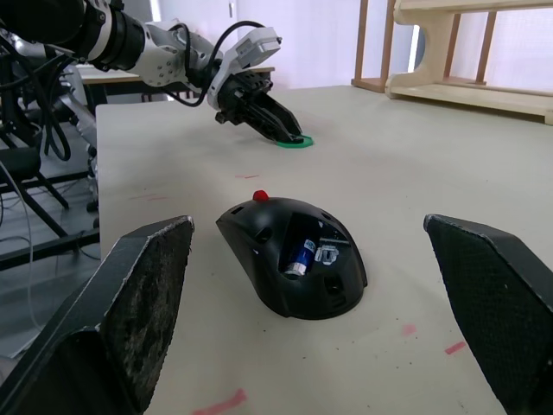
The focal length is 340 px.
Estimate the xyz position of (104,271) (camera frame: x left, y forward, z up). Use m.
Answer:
(0.033, 0.065, -0.012)

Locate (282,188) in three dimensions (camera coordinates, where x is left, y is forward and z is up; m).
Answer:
(-0.005, 0.312, 0.015)

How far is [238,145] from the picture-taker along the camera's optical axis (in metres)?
0.435

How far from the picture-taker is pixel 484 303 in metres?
0.076

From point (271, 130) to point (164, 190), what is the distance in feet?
0.544

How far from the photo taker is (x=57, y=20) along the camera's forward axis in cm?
29.3

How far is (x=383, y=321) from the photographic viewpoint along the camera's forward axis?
0.167m

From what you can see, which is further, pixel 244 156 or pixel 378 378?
pixel 244 156

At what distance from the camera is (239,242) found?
19.9cm

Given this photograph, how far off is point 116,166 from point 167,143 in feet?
0.284

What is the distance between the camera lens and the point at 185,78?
17.38 inches

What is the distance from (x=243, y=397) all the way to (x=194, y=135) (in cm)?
40.4

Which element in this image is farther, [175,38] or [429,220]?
[175,38]

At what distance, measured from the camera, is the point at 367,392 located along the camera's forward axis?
0.434 feet

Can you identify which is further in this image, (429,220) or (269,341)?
(269,341)

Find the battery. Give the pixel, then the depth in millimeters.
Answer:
(300, 258), 175 millimeters

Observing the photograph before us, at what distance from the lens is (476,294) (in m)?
0.079

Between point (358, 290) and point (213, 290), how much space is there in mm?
79
